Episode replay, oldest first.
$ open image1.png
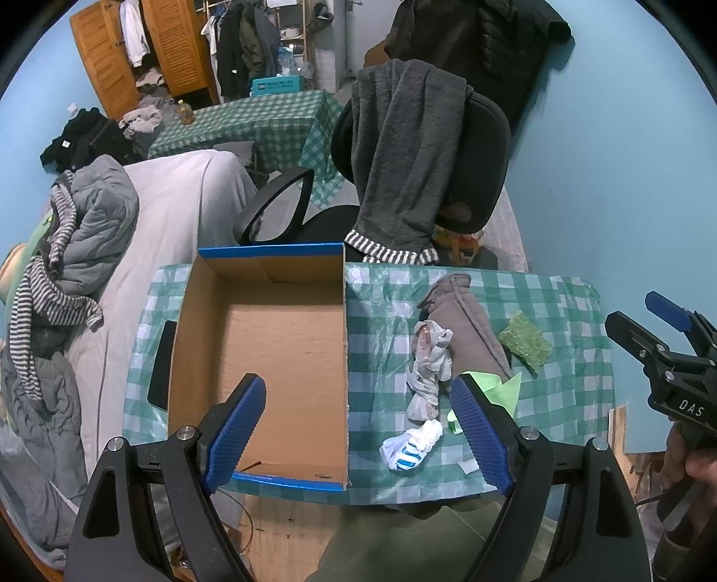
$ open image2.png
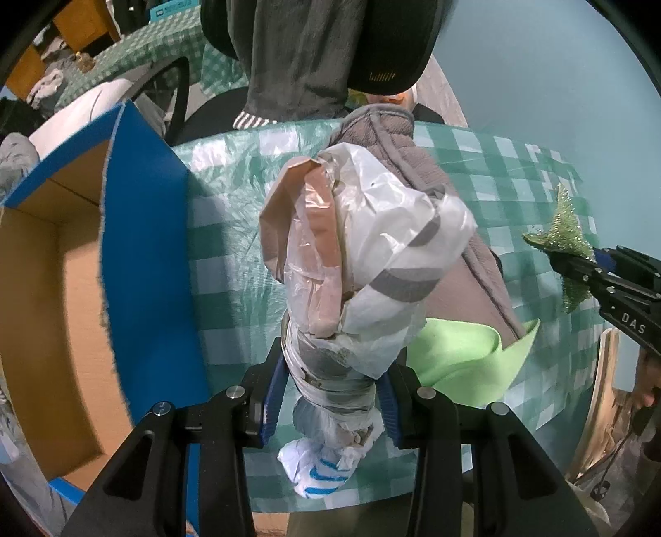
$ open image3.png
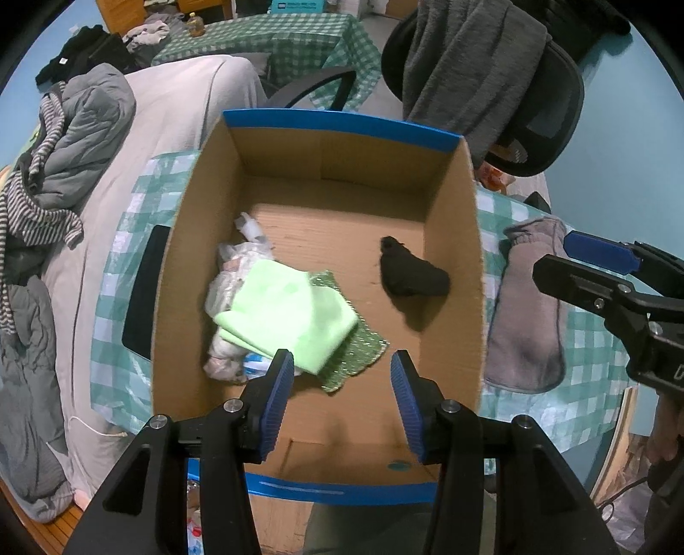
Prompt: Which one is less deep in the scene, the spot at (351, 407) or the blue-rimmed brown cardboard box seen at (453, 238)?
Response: the blue-rimmed brown cardboard box seen at (453, 238)

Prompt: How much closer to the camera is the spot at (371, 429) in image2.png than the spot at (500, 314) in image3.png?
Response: 14.1 centimeters

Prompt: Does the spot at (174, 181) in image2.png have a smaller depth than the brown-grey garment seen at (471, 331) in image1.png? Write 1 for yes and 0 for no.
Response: 1

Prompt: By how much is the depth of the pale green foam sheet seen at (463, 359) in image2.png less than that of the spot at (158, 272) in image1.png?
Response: 31.3 centimeters

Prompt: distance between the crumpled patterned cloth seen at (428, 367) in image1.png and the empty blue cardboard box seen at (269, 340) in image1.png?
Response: 24.4 centimeters

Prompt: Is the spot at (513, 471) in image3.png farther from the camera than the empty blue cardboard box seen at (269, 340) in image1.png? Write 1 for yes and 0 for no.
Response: 0

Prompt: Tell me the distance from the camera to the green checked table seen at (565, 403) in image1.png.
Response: 37.2 centimeters

